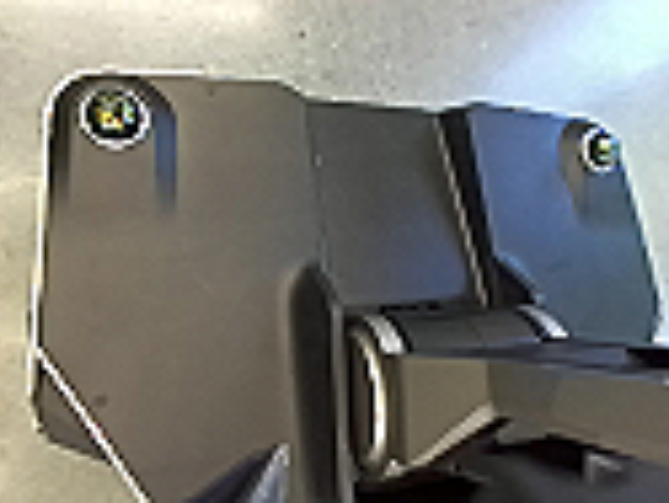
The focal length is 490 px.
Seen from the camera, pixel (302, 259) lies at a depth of 17 inches.
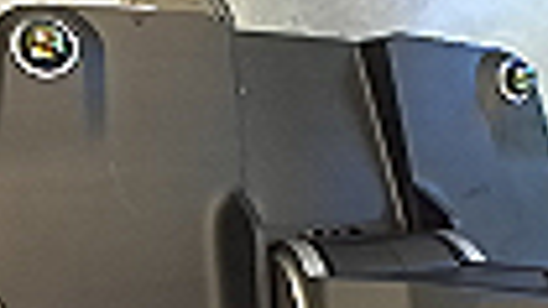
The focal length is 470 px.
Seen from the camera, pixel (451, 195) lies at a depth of 21 inches.
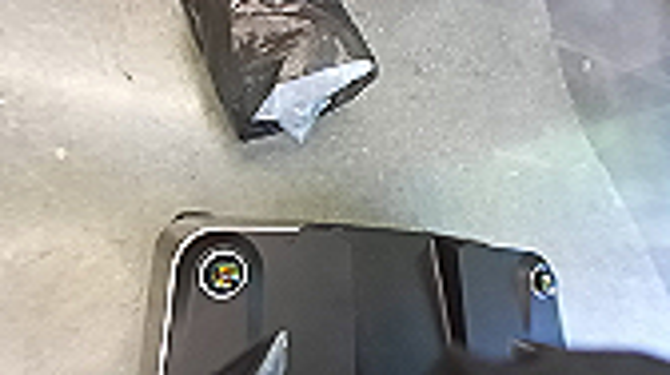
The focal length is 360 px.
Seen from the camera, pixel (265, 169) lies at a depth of 30 inches.
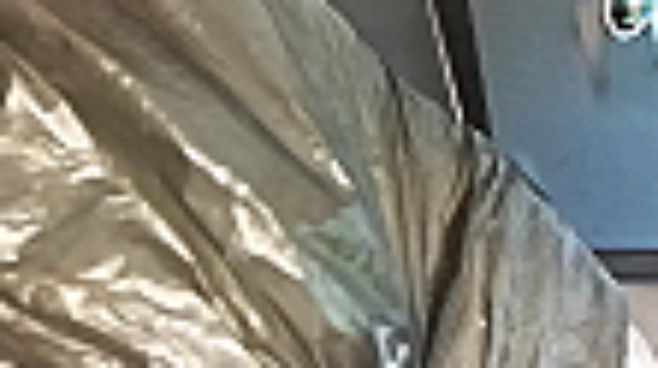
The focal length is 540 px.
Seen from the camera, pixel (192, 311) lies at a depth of 5 inches.
